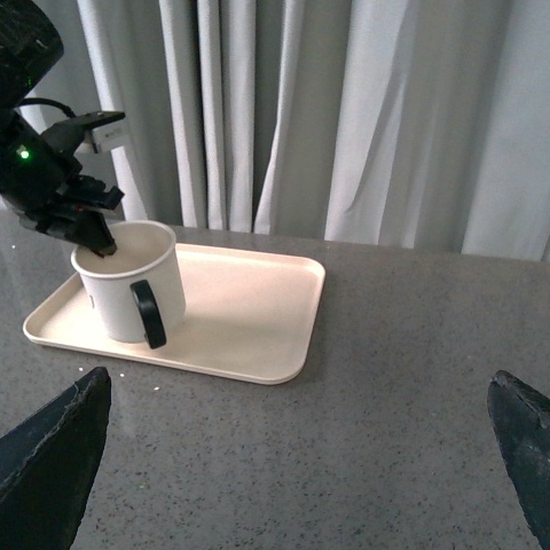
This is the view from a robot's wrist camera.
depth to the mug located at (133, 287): 40.3 centimetres
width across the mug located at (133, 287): 9.1 centimetres
